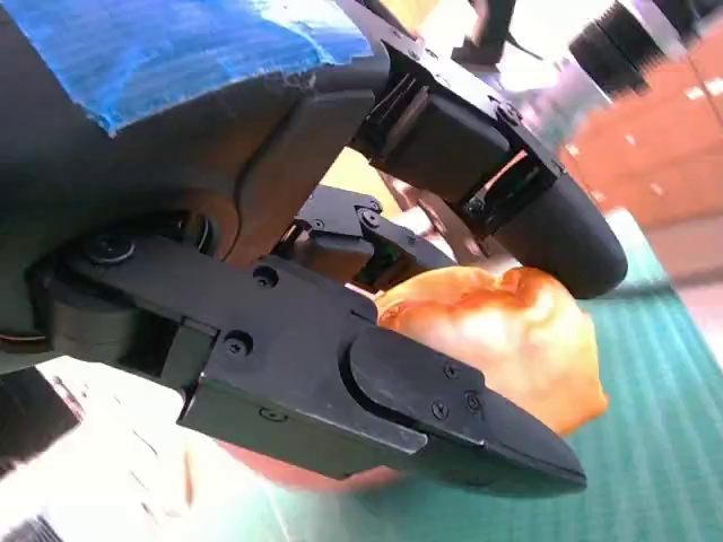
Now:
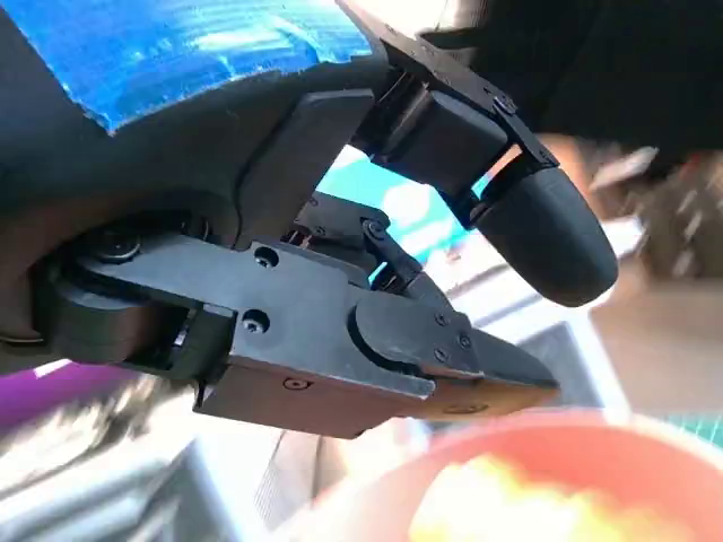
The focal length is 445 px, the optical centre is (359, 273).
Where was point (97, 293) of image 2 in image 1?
on the gripper
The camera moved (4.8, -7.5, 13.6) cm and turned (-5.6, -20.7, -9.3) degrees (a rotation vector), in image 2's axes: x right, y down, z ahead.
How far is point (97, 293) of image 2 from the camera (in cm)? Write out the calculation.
Same point in image 1: it moves with the camera, so can't triangulate
Depth by eye ≈ 5.8 cm
